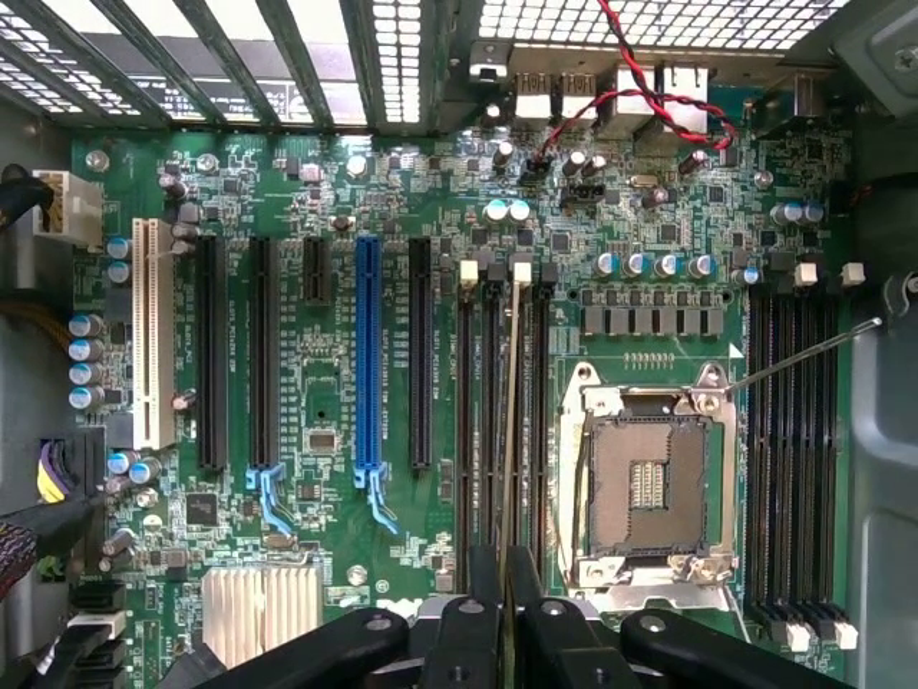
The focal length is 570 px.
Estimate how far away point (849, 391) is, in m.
0.24
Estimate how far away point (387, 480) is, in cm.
23.1
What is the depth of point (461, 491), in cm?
22.9
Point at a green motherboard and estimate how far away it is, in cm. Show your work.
Position in the image: (278, 495)
Edges: (461, 134), (464, 585)
Size in pixels = √((464 − 461)² + (585 − 134)²) = 451 px
True size ≈ 18.4 cm
Distance from the camera = focal length × true size ÷ size in pixels = 570 × 18.4 ÷ 451 = 23.3 cm
